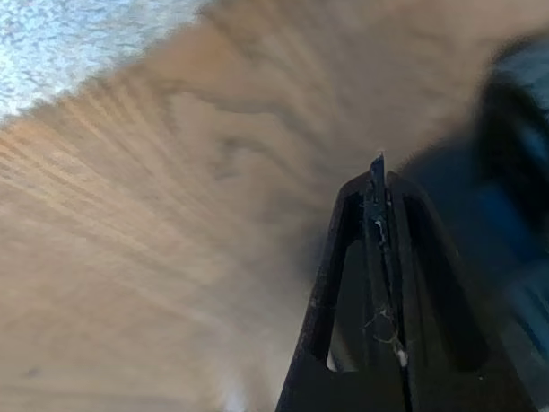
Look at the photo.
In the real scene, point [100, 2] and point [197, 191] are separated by 0.19 m, point to point.
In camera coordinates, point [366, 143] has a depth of 0.51 m.
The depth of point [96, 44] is 0.33 m.
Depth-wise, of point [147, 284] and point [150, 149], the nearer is point [150, 149].
